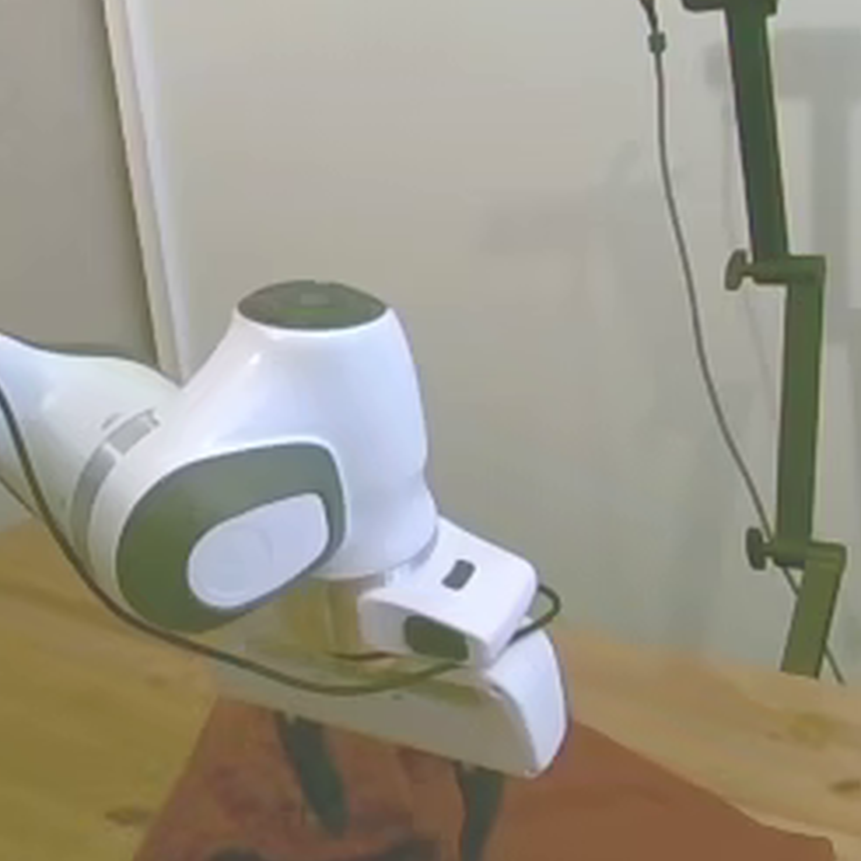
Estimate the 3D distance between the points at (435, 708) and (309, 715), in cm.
9.1
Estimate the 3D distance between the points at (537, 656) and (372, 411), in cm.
15.5
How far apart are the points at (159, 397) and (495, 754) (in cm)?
24.8
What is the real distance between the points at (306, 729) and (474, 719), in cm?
11.9
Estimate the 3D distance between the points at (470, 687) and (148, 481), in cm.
21.0
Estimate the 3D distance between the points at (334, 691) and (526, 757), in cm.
10.8
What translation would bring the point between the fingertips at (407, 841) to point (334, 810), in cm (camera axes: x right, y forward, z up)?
-4.1, 0.8, 1.5
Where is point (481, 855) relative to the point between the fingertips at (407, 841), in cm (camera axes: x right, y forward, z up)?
3.6, -3.6, 0.5
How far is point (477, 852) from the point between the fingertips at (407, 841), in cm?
5.6
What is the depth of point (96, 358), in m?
0.697
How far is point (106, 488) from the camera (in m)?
0.608
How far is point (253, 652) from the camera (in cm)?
75.8
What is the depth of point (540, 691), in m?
0.673
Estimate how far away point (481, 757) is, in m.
0.702
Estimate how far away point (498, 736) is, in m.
0.688
